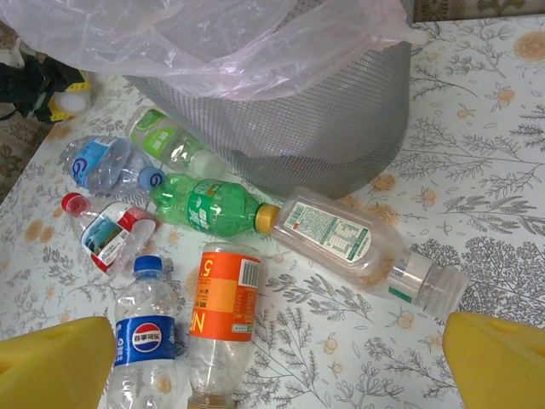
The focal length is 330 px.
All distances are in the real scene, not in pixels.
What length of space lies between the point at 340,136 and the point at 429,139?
142 millimetres

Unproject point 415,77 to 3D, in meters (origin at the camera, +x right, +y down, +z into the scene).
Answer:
(0.161, -0.145, 0.379)

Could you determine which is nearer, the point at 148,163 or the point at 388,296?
the point at 388,296

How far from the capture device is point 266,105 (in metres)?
0.201

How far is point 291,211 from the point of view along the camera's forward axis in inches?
11.90

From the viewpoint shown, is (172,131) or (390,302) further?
(172,131)

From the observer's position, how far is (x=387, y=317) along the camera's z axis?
0.951ft

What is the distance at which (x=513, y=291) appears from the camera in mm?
262

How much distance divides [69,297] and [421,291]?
44.4cm

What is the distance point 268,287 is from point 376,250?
129 mm

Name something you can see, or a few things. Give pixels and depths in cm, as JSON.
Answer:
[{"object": "green-and-white label", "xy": [348, 239], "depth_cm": 27.1}]

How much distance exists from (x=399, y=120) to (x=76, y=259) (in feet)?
1.519

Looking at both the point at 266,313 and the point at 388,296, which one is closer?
the point at 388,296

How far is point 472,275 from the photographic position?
0.278m

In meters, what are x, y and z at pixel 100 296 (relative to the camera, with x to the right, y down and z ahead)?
(-0.227, 0.120, 0.428)

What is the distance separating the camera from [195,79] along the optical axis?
171mm

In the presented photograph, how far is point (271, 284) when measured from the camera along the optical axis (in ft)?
1.131

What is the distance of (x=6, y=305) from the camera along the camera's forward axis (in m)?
0.494
